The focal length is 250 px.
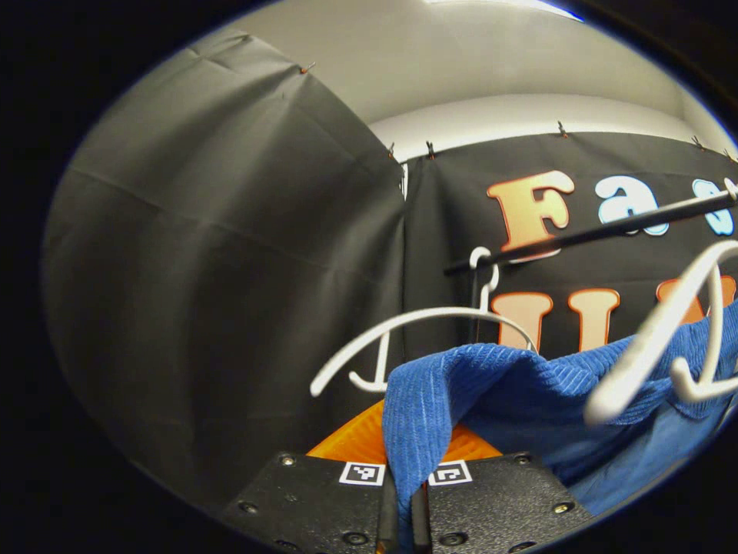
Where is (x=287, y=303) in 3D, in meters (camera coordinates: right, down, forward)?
(-0.168, 0.060, 0.484)

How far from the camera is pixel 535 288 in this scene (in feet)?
1.641

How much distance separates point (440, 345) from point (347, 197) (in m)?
0.548

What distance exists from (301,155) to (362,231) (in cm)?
30.4

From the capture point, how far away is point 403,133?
5.157ft

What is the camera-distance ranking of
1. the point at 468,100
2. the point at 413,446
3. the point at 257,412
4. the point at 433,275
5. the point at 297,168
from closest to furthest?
the point at 413,446, the point at 257,412, the point at 297,168, the point at 433,275, the point at 468,100

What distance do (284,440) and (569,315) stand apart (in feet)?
2.323

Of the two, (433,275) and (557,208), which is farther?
(433,275)

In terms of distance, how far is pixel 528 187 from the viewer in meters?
0.576

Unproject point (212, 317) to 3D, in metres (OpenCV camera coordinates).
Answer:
(-0.269, 0.074, 0.352)

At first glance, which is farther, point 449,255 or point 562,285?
point 449,255

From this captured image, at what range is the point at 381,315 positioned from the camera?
71.2cm

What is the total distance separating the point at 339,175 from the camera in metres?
0.645

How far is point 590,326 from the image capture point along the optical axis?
37.2 cm

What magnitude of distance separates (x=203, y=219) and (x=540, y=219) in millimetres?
777

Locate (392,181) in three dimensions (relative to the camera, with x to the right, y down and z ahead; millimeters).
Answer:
(80, -414, 878)

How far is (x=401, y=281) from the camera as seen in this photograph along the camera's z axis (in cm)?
81.1

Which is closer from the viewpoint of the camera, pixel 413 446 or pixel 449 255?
pixel 413 446

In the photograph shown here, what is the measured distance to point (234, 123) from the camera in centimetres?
37.5

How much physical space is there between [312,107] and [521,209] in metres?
0.709

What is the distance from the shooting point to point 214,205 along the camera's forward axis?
36.7cm

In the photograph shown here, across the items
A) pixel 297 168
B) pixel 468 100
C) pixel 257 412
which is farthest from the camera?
pixel 468 100

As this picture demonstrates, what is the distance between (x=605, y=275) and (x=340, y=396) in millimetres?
721
